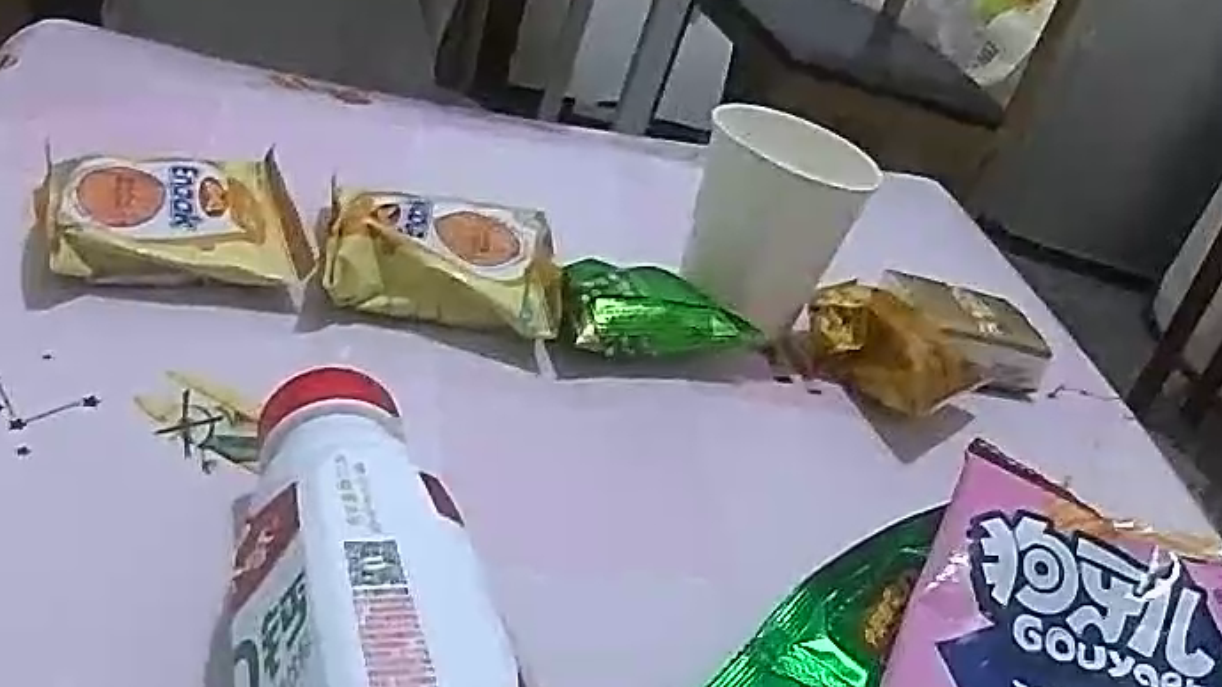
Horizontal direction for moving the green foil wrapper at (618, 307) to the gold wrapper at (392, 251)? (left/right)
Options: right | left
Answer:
left
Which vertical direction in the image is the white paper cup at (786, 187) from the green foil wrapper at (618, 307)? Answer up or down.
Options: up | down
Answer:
up
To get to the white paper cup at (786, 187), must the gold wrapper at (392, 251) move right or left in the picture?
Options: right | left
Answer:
right
